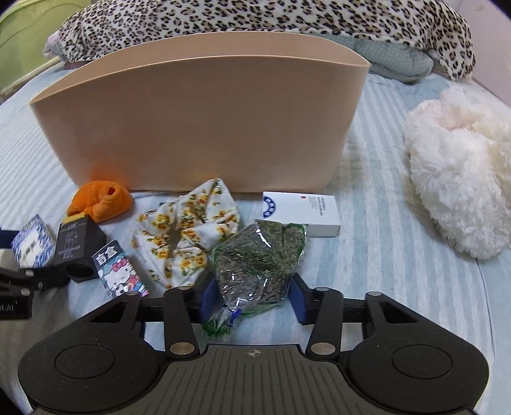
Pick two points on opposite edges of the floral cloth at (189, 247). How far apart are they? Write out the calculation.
Actual size ≈ 5.4 cm
Endpoints: (168, 201), (202, 273)
Size in pixels = √((202 − 168)² + (273 − 201)²) = 80 px
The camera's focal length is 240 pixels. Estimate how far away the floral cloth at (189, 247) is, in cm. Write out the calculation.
Depth = focal length × actual size / size in pixels = 240 × 5.4 / 80 = 16.2 cm
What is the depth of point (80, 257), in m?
0.131
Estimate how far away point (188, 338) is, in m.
0.062
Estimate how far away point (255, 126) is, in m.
0.143
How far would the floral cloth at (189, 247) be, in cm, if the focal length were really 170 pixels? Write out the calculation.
Depth = focal length × actual size / size in pixels = 170 × 5.4 / 80 = 11.5 cm
